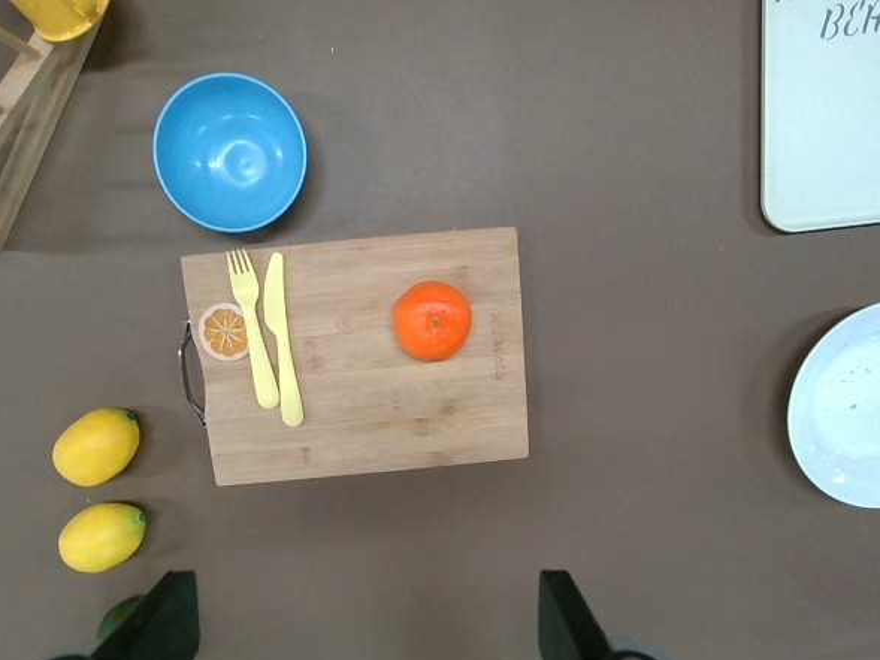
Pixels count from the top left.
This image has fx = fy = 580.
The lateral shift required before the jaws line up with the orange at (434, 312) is 34mm right.
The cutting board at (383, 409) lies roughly 430mm from the fingertips.
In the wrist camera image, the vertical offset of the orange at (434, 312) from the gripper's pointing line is 77mm up.
